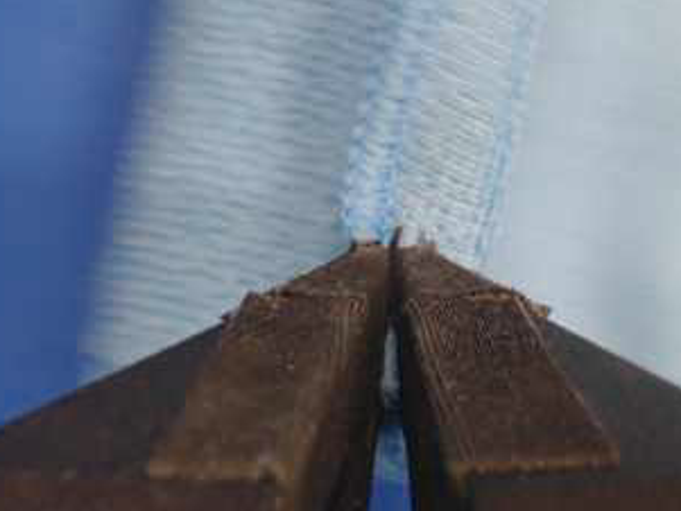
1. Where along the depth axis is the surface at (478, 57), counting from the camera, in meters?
Maybe 0.177 m.
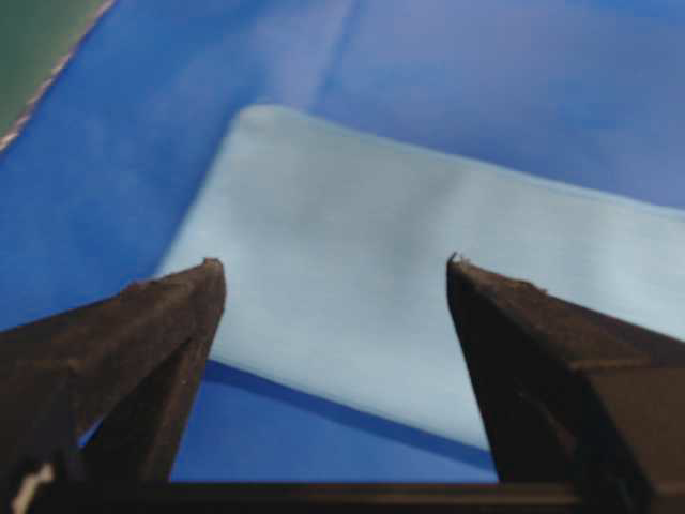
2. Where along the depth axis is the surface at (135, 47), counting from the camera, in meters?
Maybe 0.408 m.
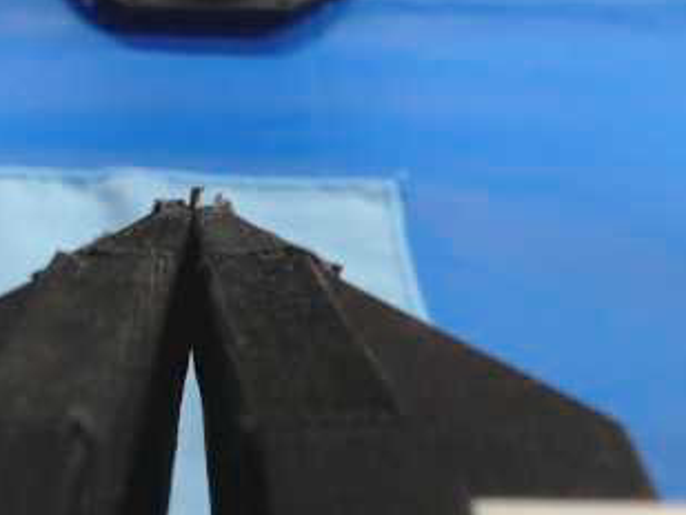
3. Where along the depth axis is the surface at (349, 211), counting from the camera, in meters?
Maybe 0.630 m.
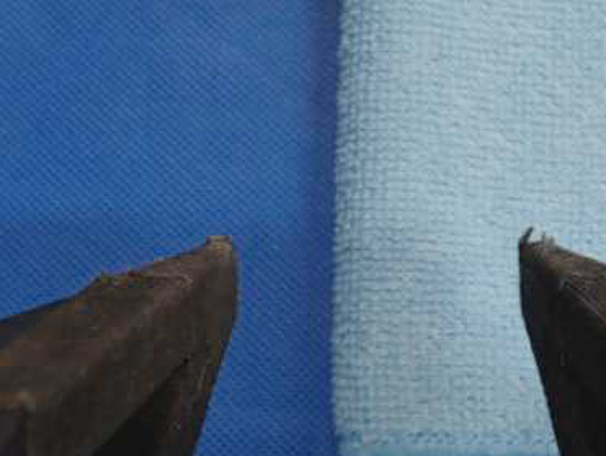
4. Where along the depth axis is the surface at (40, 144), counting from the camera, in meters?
Maybe 0.199 m.
